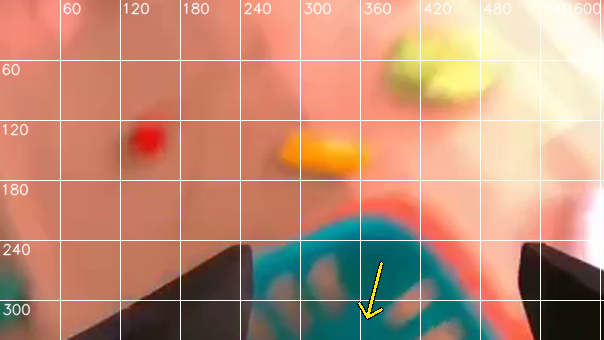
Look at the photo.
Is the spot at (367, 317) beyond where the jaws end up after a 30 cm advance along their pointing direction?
no
